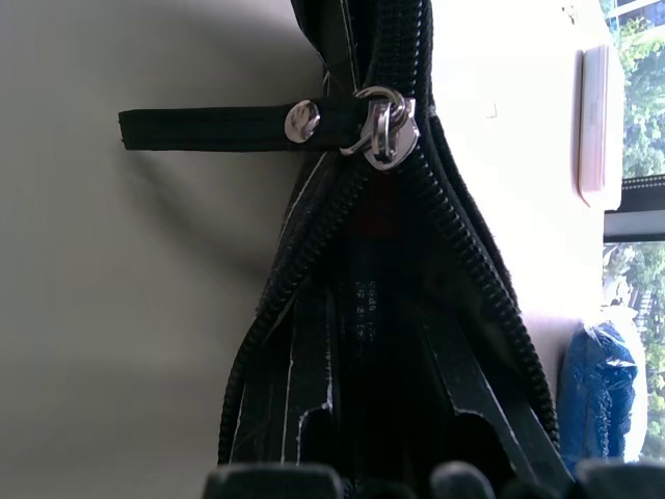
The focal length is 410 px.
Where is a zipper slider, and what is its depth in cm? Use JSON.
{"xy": [389, 134], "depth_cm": 6.7}
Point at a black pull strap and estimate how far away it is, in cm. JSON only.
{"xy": [206, 129], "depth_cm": 8.2}
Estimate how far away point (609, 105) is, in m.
0.446
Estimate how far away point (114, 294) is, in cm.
10.0
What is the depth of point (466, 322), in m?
0.071
